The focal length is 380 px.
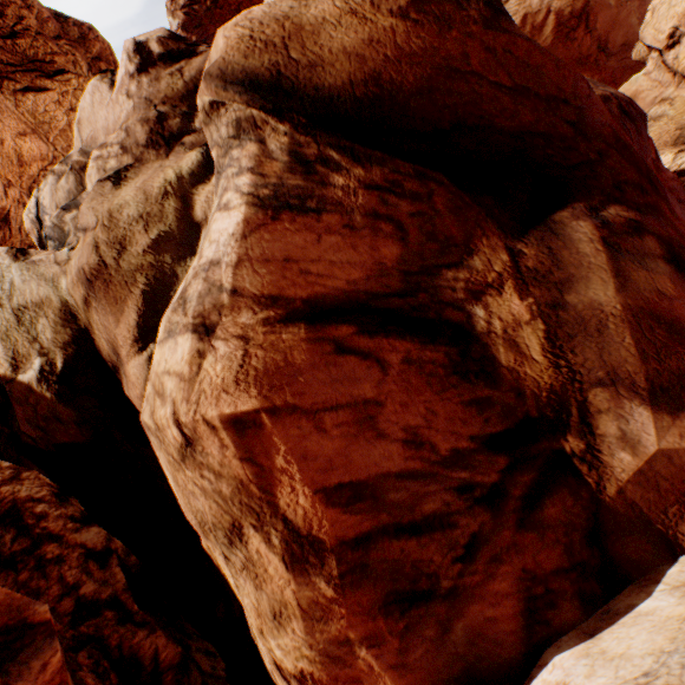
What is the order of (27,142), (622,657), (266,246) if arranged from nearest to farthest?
(622,657)
(266,246)
(27,142)

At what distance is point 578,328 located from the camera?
468 cm

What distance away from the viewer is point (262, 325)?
376 centimetres

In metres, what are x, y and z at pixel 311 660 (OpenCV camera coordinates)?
(-0.28, 2.79, 3.33)

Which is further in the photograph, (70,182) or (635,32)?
(635,32)

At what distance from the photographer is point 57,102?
72.5 ft

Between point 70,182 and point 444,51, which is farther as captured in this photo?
point 70,182

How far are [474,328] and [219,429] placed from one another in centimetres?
330

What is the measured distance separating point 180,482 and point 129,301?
3.42 meters

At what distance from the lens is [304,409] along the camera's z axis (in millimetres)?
3355

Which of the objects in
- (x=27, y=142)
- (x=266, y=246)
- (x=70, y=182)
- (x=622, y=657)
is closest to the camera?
(x=622, y=657)

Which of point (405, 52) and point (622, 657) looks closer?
point (622, 657)

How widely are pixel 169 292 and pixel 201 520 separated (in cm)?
350

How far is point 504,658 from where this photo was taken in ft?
12.4

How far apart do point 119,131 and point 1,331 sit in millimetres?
4571

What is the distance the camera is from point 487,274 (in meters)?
4.98

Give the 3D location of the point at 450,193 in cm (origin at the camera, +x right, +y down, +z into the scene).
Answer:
(144, -200, 510)

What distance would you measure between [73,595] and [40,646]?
1765mm

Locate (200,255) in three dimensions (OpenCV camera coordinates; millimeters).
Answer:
(-1642, -997, 4281)

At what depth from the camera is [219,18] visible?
4155cm

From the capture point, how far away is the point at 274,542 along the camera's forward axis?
3.32 meters

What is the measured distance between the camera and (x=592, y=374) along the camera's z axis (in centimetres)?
449

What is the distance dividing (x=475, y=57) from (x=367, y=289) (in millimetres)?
3531
